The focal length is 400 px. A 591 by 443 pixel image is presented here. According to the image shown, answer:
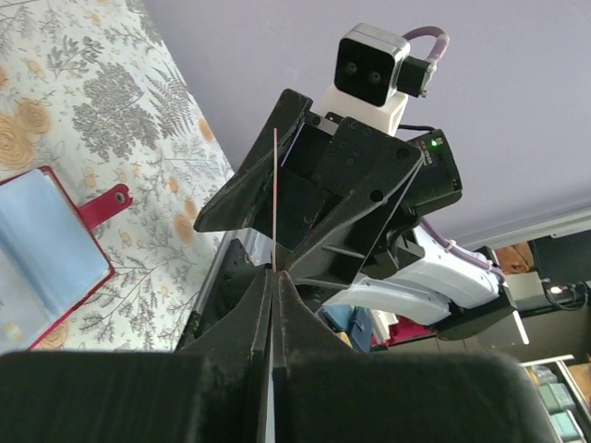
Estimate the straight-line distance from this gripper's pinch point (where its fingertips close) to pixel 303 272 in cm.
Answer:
7.0

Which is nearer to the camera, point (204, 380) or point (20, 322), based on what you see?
point (204, 380)

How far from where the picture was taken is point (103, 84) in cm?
41.6

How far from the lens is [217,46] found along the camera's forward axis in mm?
642

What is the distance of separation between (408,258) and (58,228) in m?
0.316

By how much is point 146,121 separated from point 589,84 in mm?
681

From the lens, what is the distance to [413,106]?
26.72 inches

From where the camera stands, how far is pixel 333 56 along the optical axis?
649mm

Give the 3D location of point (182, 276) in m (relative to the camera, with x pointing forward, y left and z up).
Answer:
(0.440, 0.127, -0.062)

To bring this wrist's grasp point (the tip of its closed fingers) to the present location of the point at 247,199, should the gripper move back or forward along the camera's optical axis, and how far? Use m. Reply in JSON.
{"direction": "forward", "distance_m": 0.101}

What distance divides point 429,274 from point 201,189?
318 mm

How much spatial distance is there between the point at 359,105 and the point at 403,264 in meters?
0.189

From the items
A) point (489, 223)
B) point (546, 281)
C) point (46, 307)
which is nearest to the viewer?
point (46, 307)

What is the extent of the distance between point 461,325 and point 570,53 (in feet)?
1.490

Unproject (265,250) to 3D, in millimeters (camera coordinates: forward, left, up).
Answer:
(685, 52, -50)

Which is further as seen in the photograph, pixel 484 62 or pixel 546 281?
pixel 546 281

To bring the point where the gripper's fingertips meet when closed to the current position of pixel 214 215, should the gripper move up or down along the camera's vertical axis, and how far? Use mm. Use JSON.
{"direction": "up", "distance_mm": 24}

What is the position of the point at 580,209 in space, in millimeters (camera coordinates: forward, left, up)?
(767, -539, 23)

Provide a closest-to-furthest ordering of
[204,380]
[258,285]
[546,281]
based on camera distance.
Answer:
[204,380]
[258,285]
[546,281]

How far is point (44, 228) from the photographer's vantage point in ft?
0.911

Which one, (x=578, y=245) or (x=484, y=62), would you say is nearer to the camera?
(x=484, y=62)

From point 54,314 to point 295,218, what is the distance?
17.9 centimetres

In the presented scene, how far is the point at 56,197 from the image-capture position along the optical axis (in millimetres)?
301

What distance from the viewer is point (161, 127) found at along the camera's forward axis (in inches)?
19.74

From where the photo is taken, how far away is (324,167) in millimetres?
273

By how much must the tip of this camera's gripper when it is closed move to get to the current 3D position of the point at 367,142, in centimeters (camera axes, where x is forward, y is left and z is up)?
(11.8, -5.6, 7.3)

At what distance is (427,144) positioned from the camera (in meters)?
0.324
